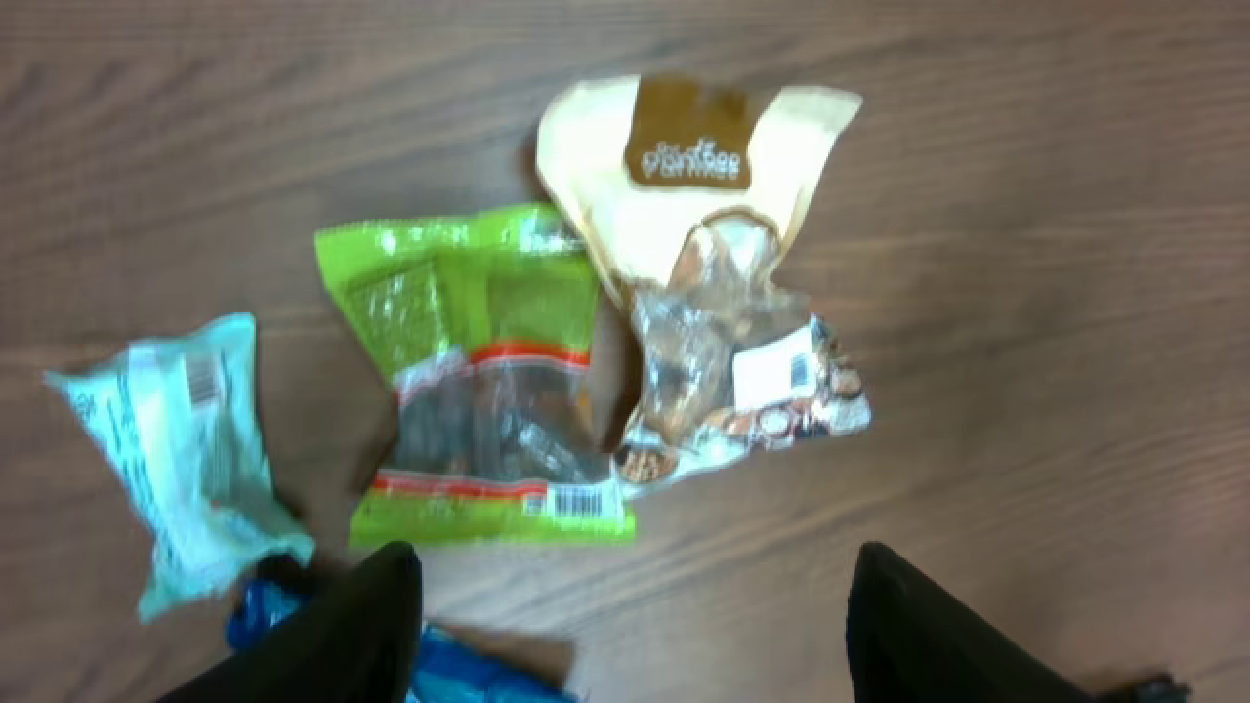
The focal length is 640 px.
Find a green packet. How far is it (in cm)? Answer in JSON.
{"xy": [461, 291], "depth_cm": 30.6}
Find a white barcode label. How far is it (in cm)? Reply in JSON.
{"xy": [774, 368], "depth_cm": 34.3}
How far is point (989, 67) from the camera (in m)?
0.391
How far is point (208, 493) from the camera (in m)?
0.279
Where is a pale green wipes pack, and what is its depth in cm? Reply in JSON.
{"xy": [163, 403], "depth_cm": 27.8}
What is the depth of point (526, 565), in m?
0.366
